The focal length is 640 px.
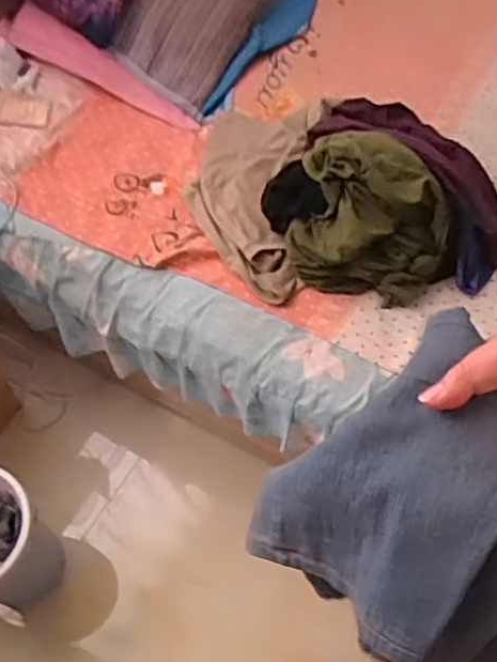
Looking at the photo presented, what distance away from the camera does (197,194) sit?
4.256 feet

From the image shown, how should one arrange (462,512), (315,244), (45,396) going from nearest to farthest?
(462,512) < (315,244) < (45,396)

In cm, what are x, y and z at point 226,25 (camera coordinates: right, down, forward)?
(-3.0, -54.9, 144.7)

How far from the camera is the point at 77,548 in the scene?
152.6 cm

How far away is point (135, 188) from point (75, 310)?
245 mm

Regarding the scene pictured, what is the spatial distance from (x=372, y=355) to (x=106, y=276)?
492 millimetres

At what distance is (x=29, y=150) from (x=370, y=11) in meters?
0.73

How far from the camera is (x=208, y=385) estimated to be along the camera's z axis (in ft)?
3.89

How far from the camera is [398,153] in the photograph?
3.710 ft

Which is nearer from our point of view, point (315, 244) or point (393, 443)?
point (393, 443)

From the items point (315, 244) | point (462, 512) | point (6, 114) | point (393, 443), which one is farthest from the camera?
point (6, 114)

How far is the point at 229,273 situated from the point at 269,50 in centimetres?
51.4

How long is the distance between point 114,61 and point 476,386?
47.27 inches

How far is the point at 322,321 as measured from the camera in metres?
1.15

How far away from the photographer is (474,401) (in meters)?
0.38

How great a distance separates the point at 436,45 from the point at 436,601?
51.54 inches

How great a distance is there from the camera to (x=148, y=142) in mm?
1376

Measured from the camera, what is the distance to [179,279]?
1.20 meters

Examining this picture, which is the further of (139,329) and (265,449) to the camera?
(265,449)

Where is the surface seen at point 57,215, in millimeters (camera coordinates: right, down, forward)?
(-326, -177, 1260)

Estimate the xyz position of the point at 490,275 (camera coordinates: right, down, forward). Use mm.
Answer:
(429, -90, 1157)

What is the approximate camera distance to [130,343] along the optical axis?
1235mm

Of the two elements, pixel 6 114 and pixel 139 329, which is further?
pixel 6 114
